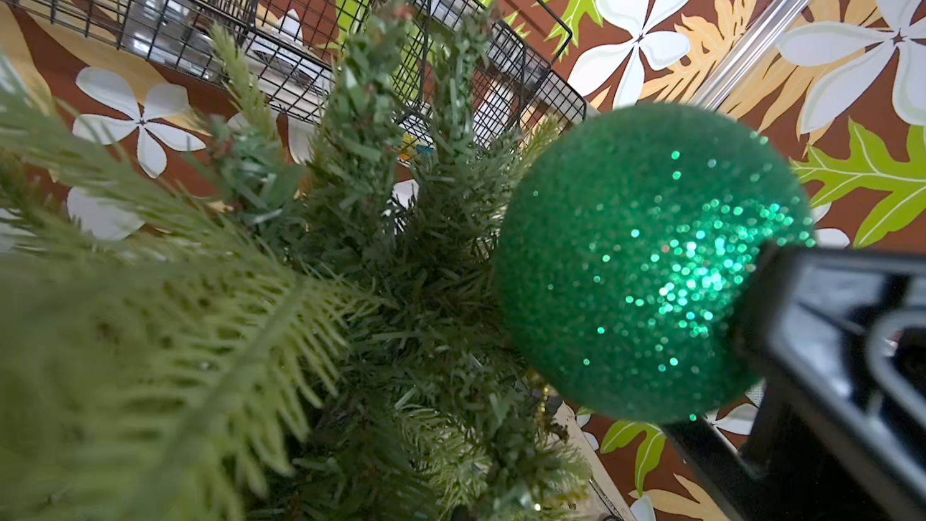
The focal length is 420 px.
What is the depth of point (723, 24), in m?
0.633
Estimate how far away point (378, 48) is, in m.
0.090
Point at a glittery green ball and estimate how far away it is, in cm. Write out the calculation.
Position in the image: (646, 208)
Opposite edges: (510, 201), (739, 296)
Span in the image = sqrt((739 - 510)**2 + (296 - 201)**2) = 248 px
Real span ~ 3.9 cm
Distance = focal length * real span / span in the image = 420 * 3.9 / 248 = 6.6 cm
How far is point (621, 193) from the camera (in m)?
0.063
